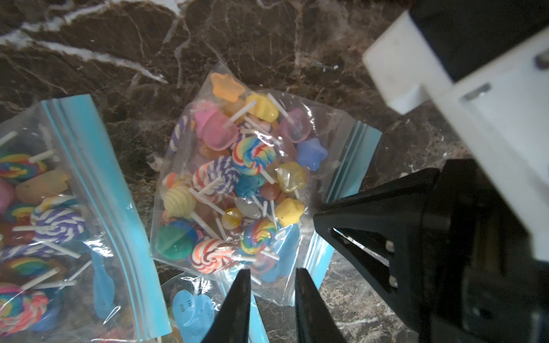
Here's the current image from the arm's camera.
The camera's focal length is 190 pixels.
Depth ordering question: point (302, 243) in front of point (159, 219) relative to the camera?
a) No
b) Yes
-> a
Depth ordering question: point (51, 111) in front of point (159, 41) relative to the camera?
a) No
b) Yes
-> b
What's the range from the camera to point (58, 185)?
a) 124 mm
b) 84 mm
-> a
